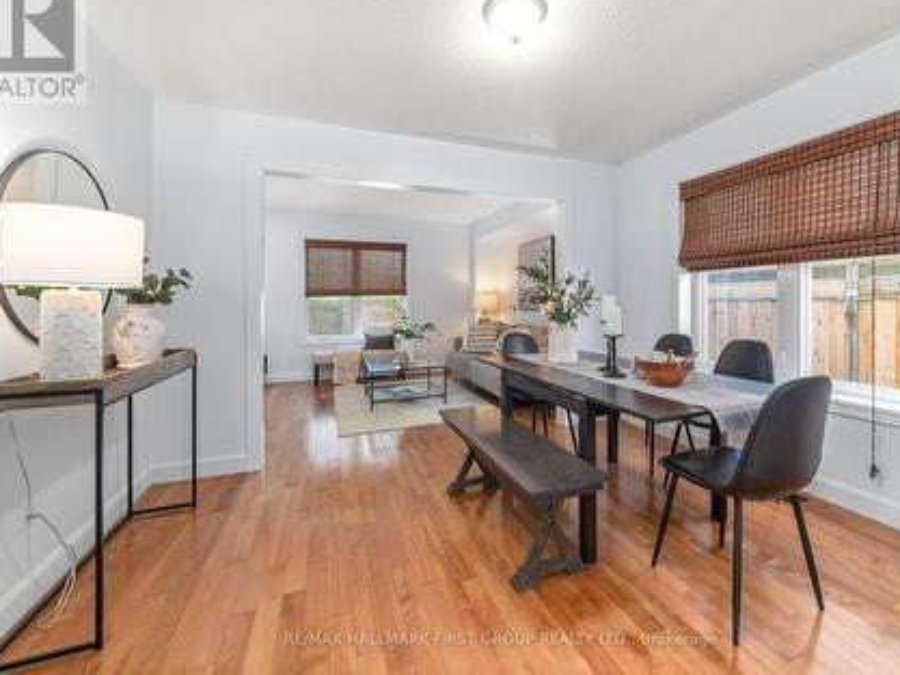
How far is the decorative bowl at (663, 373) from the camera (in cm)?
207.2
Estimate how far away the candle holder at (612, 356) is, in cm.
249.2
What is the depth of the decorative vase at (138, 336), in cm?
191.1
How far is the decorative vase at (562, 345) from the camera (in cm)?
292.2
